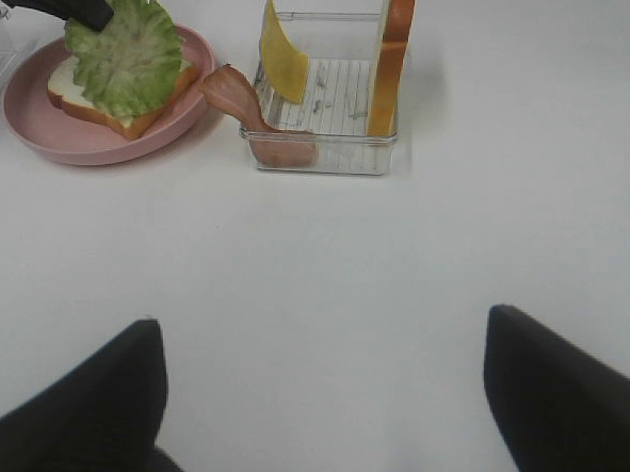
[INFO] the table at x=402, y=274 distance from lens: 405 mm
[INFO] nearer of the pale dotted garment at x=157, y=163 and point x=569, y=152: not found
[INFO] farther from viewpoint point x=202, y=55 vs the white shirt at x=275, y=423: not in frame
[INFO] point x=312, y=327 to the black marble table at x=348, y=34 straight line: no black marble table visible
